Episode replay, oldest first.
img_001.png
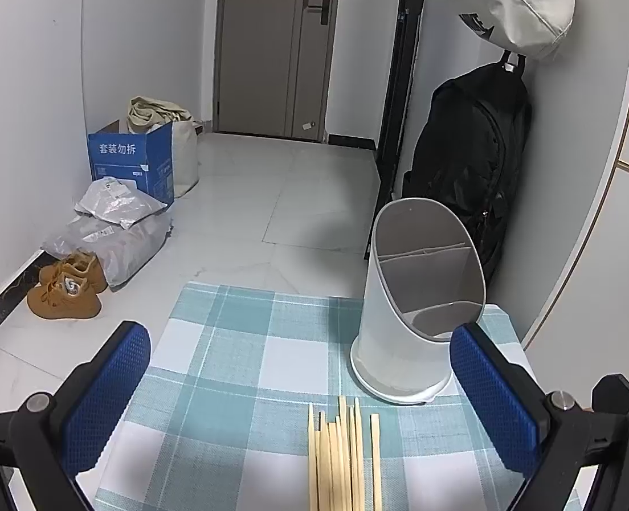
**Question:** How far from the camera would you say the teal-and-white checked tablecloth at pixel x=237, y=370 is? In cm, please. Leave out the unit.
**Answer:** 34.1

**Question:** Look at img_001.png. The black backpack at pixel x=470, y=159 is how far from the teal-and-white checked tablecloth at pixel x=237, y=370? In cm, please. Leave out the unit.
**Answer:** 41.7

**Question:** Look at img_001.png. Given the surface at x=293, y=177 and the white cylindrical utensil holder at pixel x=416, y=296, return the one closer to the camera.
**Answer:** white cylindrical utensil holder at pixel x=416, y=296

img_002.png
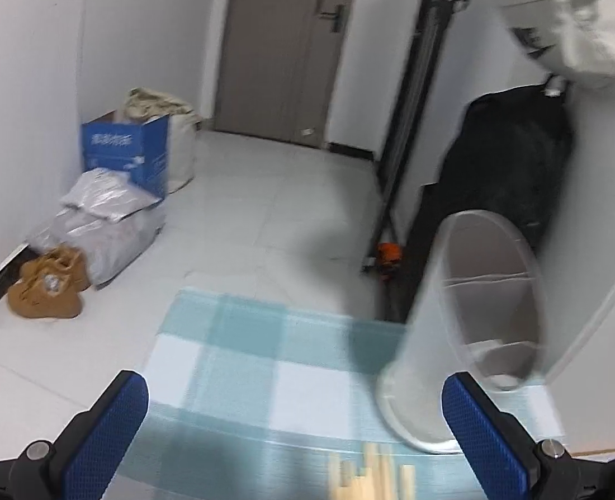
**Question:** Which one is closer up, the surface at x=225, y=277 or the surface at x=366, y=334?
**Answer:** surface at x=366, y=334

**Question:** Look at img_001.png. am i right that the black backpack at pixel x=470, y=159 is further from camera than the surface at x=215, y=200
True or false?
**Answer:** false

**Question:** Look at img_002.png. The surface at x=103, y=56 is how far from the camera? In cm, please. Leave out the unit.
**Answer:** 100.8

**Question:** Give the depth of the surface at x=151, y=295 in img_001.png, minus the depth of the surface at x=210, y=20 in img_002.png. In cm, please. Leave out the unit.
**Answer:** -93.7

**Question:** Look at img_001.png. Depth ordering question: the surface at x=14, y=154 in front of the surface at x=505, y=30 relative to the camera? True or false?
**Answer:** false

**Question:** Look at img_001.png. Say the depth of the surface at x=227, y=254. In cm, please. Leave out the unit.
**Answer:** 121.2

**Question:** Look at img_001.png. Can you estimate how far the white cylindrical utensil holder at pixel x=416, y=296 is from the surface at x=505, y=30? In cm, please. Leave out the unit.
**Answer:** 36.7

